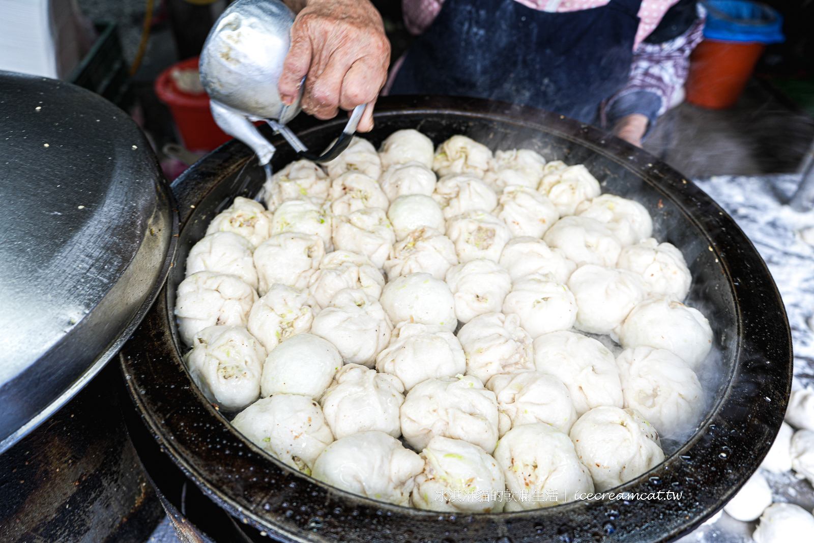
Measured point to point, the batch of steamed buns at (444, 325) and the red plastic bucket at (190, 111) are 91.1 cm apart.
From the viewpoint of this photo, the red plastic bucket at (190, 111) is 122.2 cm away.
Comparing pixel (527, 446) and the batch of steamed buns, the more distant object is the batch of steamed buns.
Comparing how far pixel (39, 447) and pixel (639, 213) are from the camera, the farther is pixel (639, 213).
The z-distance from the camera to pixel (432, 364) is 49.2 cm.
